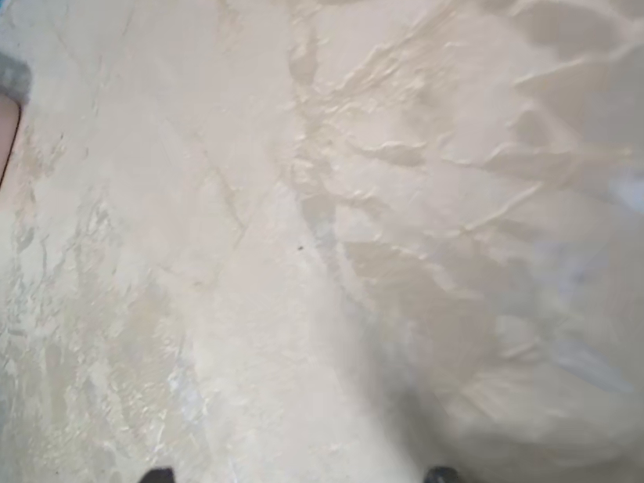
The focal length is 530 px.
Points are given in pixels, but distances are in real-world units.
Can you estimate how far the spot at (x=239, y=160) is from the spot at (x=216, y=429)?
7.3 cm.

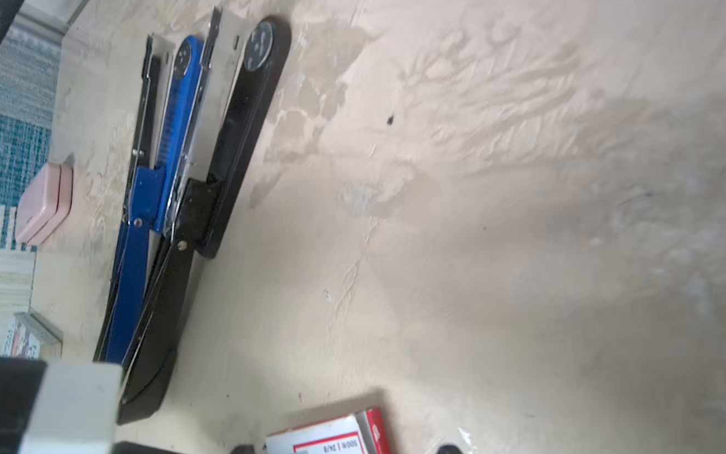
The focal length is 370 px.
Can you estimate how far the spot at (x=617, y=122) is from the spot at (x=353, y=143)?
11.0 cm.

